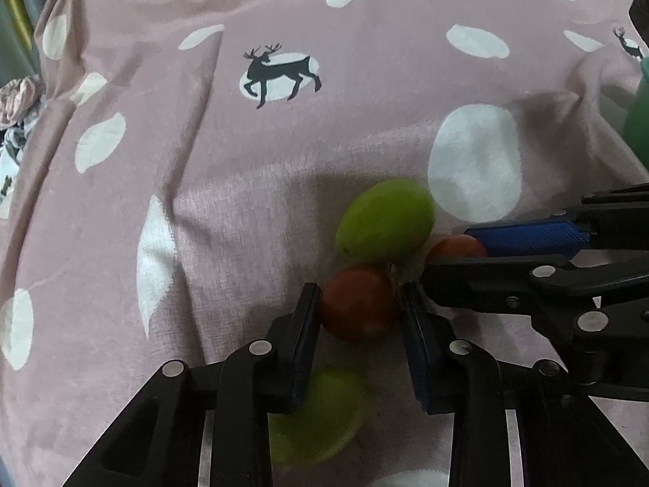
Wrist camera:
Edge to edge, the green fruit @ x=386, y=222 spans 5 cm.
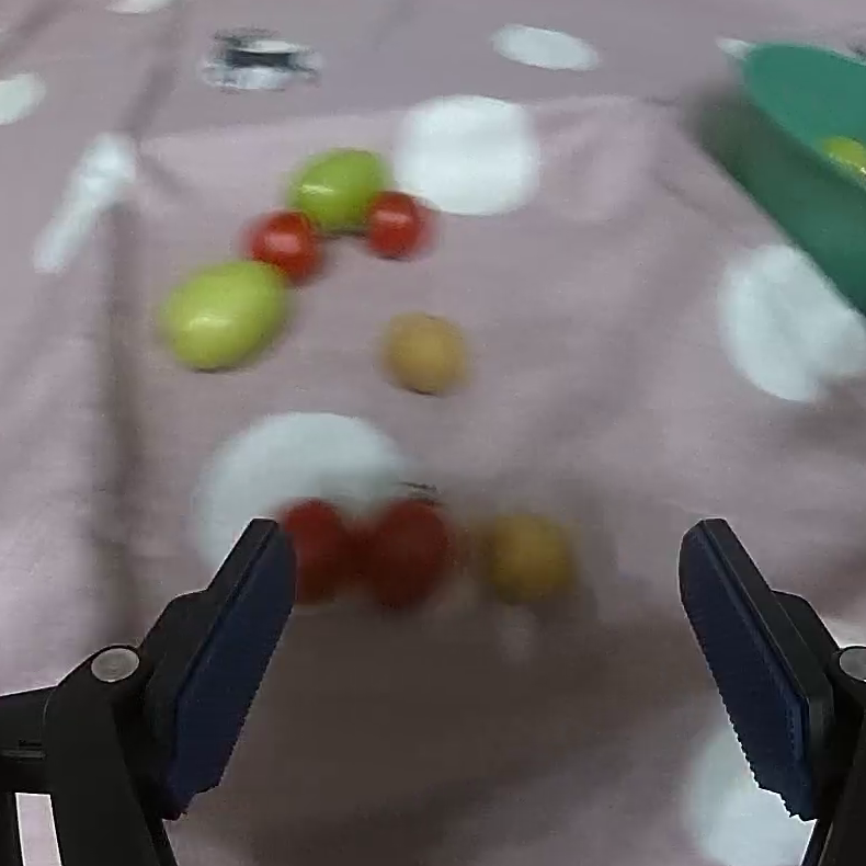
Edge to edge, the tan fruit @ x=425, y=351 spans 3 cm.
